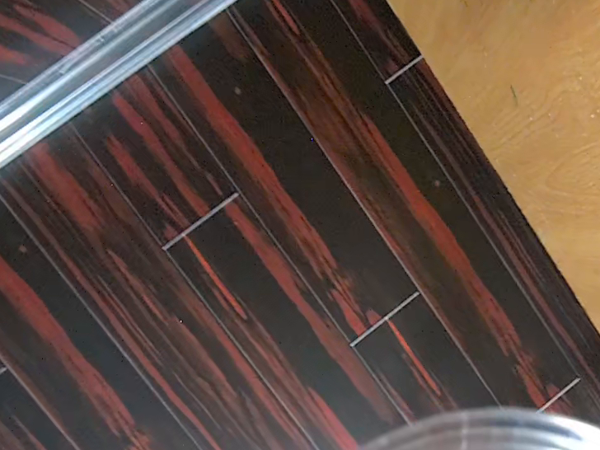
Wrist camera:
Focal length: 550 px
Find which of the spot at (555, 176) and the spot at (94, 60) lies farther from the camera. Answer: the spot at (94, 60)
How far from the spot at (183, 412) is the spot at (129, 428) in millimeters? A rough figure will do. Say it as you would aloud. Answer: sixty-seven millimetres
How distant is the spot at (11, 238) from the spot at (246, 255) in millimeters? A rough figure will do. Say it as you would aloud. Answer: two hundred seventy-three millimetres
